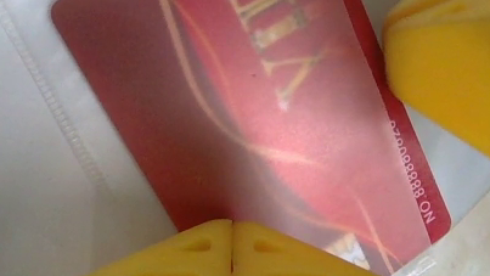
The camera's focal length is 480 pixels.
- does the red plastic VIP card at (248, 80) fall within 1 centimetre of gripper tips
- no
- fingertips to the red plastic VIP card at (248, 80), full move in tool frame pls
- 0.3 cm to the right, 2.9 cm up, 1.4 cm forward
